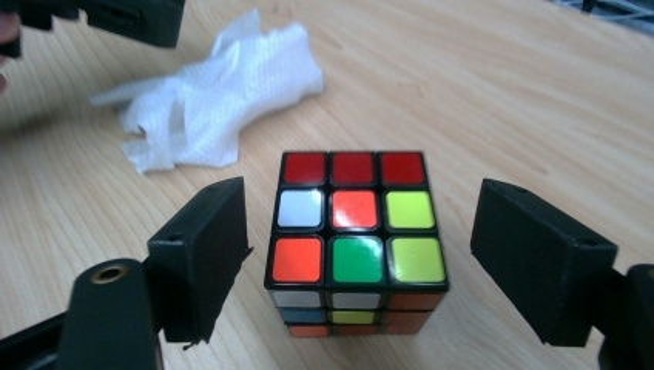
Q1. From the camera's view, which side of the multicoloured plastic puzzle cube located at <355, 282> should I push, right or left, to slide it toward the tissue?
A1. Right

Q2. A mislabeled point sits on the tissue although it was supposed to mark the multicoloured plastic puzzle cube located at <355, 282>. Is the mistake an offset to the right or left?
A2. Left

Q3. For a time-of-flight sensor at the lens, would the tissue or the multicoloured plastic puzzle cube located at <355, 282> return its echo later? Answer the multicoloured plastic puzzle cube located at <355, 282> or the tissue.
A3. The tissue

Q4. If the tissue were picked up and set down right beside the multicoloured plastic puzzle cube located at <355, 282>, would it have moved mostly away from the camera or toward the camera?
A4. Toward the camera

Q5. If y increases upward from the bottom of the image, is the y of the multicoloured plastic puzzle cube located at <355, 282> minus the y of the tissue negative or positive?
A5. Negative

